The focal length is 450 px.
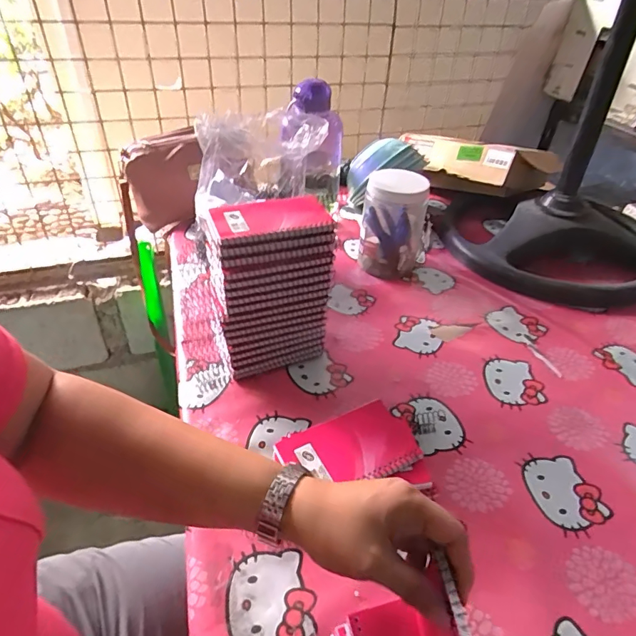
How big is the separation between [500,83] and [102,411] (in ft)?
3.810

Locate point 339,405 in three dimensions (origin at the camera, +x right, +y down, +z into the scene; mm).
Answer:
(27, 107, 552)

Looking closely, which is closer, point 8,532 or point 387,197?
point 8,532

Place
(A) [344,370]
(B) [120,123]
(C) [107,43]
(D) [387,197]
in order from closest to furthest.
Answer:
(A) [344,370], (D) [387,197], (C) [107,43], (B) [120,123]

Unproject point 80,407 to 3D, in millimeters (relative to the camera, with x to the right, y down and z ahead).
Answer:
(-179, 67, 340)

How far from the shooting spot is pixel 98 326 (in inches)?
42.05

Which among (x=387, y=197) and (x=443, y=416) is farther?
(x=387, y=197)

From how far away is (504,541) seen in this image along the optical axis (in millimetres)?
427

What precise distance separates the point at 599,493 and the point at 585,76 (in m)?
0.940

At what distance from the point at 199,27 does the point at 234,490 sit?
85.2 cm

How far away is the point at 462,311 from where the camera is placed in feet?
2.313

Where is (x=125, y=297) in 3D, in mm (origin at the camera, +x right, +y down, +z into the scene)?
(-461, -49, 1081)

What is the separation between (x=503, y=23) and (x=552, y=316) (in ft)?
2.369

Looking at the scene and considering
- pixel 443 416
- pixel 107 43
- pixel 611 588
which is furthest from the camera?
pixel 107 43

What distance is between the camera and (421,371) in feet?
1.984

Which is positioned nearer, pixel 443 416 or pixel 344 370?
pixel 443 416

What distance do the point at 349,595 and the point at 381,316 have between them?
38.5 centimetres

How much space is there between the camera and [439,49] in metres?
0.998

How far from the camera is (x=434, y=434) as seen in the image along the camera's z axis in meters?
0.521

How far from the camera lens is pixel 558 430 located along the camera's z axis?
1.736 feet

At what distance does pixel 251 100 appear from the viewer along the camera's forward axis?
939 mm

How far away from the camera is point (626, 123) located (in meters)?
0.933

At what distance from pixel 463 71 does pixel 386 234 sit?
1.725 ft
